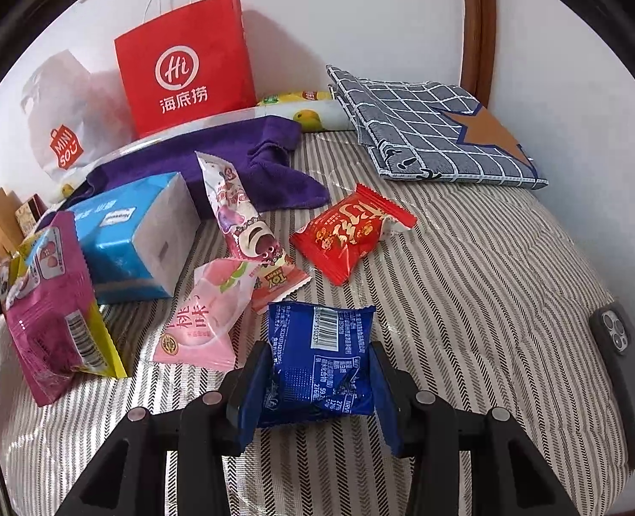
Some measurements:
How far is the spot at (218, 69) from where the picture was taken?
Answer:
0.322 m
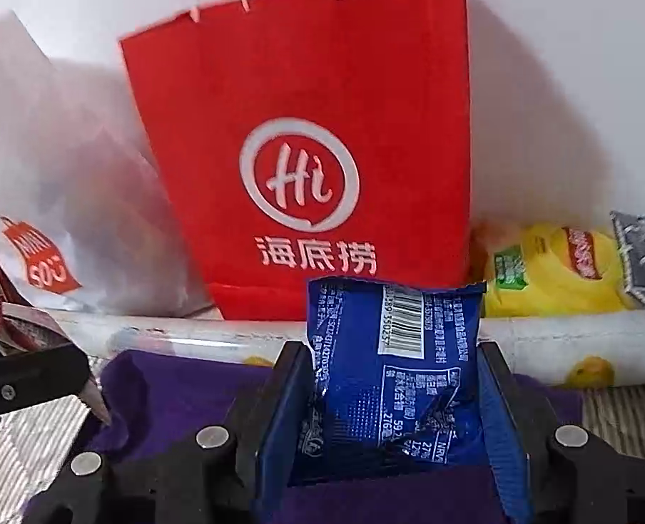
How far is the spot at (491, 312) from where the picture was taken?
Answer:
0.324 m
